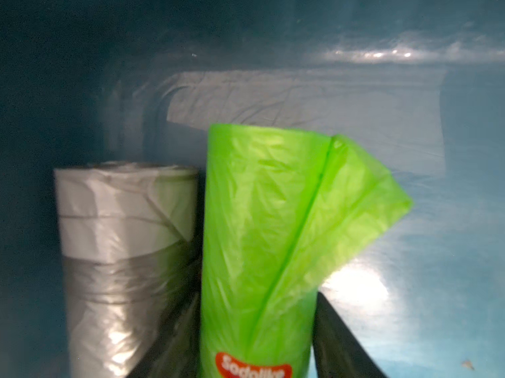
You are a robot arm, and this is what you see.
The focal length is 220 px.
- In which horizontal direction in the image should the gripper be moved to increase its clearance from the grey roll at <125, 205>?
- Right.
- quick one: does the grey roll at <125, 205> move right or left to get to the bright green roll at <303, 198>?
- Right.
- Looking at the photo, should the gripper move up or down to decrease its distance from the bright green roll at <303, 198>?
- Up.
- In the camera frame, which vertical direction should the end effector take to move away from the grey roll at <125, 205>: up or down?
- Down.
